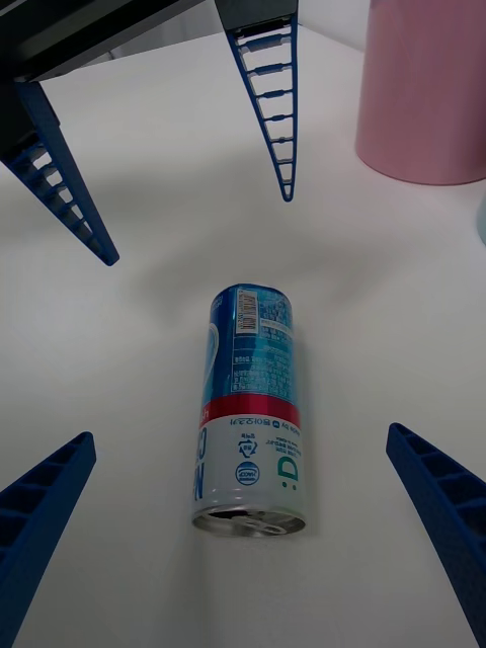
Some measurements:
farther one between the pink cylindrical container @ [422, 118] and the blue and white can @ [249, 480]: the pink cylindrical container
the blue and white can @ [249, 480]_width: 1.9 inches
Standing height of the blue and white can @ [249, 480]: 2.0 inches
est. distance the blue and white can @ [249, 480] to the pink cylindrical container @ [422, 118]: 13.0 inches
